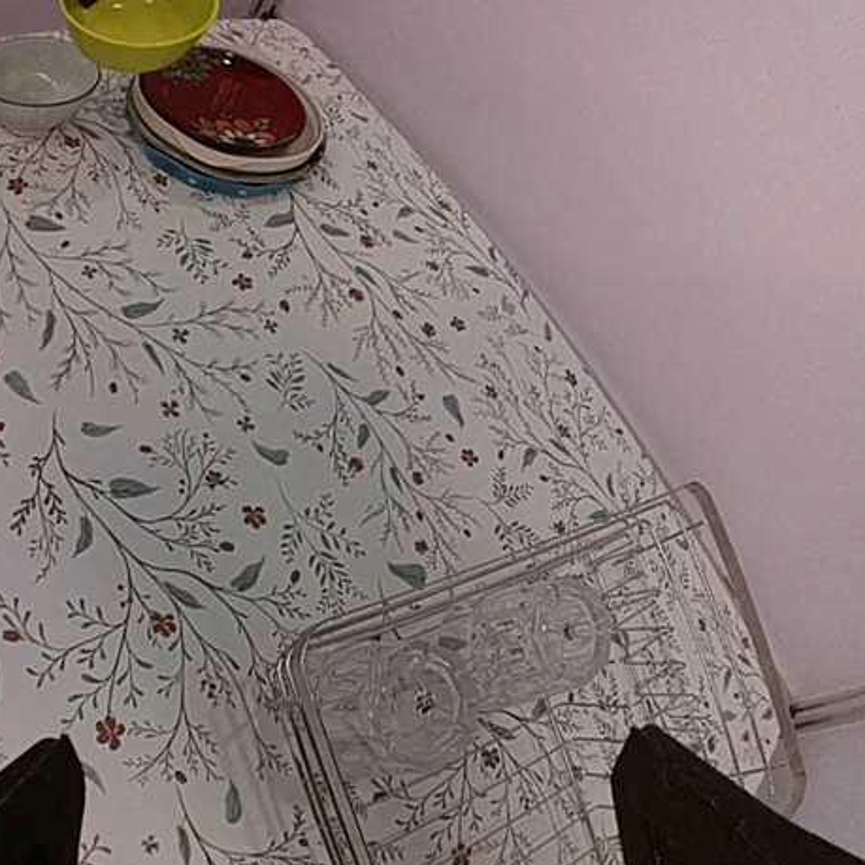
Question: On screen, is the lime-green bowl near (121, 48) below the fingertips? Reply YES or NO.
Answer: NO

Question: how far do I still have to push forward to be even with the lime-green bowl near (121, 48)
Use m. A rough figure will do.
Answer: 0.37 meters

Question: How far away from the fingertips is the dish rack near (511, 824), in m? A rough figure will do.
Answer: 0.40 meters

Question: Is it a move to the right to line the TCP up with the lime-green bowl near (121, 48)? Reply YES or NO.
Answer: NO

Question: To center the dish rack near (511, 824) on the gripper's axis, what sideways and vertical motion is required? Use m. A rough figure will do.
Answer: right 0.12 meters and down 0.33 meters

